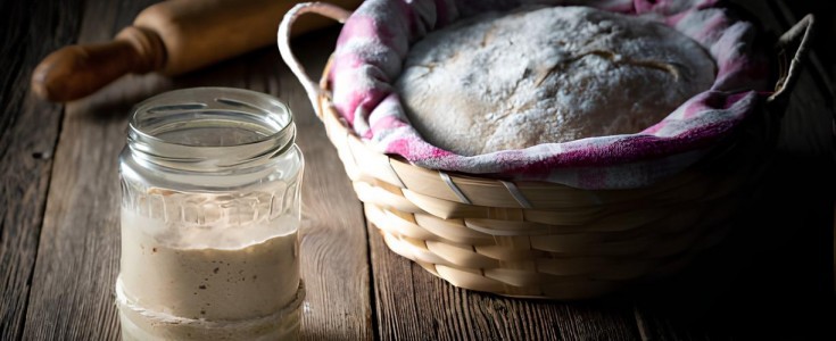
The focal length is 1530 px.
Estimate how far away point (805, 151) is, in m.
1.019
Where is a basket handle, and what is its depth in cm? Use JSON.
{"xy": [796, 51], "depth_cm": 85.0}
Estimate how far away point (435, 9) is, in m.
0.940
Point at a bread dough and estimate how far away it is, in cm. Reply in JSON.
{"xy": [547, 77], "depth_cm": 85.1}
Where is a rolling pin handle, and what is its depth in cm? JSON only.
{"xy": [97, 65], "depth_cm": 103.8}
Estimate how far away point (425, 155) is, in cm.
78.9
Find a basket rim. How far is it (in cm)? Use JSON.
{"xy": [474, 184], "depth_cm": 78.6}
